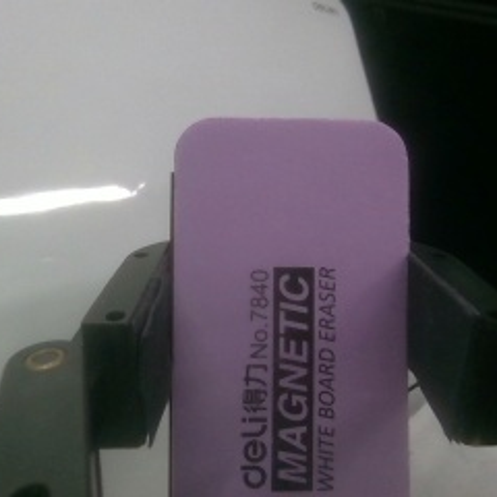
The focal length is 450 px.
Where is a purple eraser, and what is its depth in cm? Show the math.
Pixel: (293, 212)
Edges: (174, 308), (404, 308)
Size in the image = 404 − 174 = 230 px
Physical size ≈ 4.4 cm
Depth = focal length × physical size ÷ size in the image = 450 × 4.4 ÷ 230 = 8.6 cm
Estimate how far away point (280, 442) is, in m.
0.08
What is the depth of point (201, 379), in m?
0.08
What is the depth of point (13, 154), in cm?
17.0
